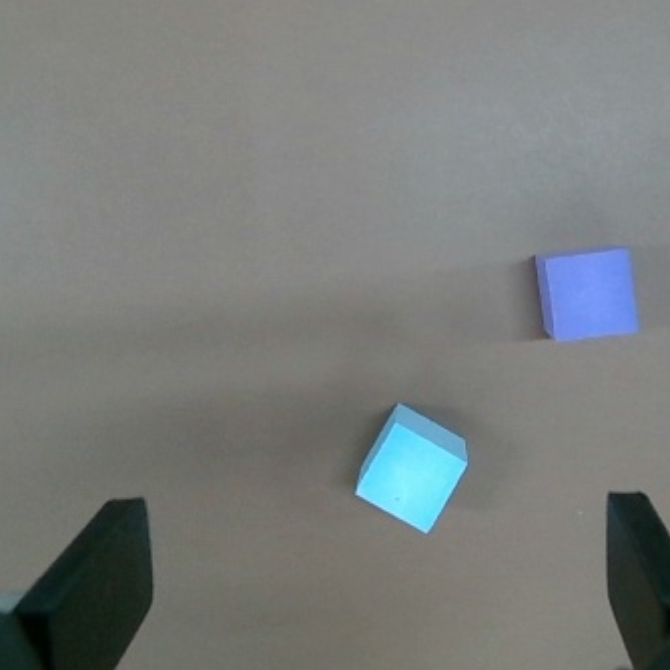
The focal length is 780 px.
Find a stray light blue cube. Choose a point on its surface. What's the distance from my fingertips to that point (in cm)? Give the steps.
Where the fingertips would meet: at (379, 508), depth ≈ 16.4 cm
Stray light blue cube: at (414, 468), depth ≈ 55.0 cm
Ahead = object depth - fingertip depth = 55.0 - 16.4 = 38.6 cm
Right of the fingertips ≈ -0.1 cm
Down from the fingertips ≈ 11.2 cm
Distance = √(ahead² + right² + down²) = √(38.6² + (-0.1)² + 11.2²) = 40.2 cm
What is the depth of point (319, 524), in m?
0.609
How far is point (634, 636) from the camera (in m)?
0.129
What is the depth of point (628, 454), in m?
0.607
